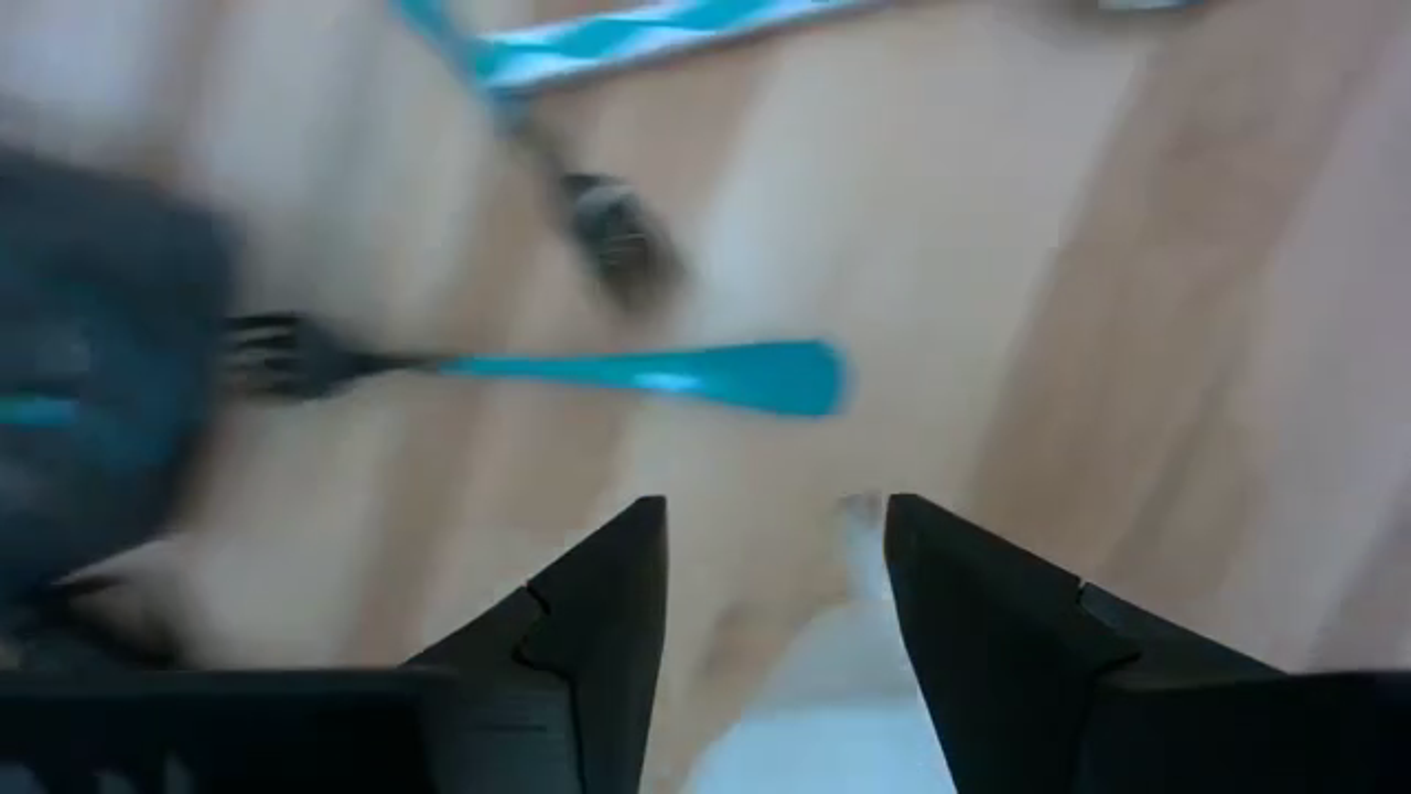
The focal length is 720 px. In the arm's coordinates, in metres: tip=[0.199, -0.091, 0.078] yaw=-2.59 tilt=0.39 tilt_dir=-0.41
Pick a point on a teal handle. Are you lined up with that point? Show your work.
Teal handle: pixel (781, 378)
Spot straight below the gripper: (827, 464)
Offset right in the image: about -0.012 m
Offset up in the image: about 0.023 m
Image right, in the arm's axes = (cos(yaw), sin(yaw)) = (cos(-2.59), sin(-2.59)) = (-0.852, -0.524)
Image up, in the arm's axes = (-sin(yaw), cos(yaw)) = (0.524, -0.852)
Move = offset right * image right + offset up * image up = -0.012 * (-0.852, -0.524) + 0.023 * (0.524, -0.852) = (0.022, -0.013) m
Target = tip + move = (0.199, -0.091) + (0.022, -0.013) = (0.221, -0.104) m
Distance to move = sqrt(0.022^2 + (-0.013)^2) = 0.026 m
Lined up (within 0.02 m)? 0.026 >= 0.02, so no
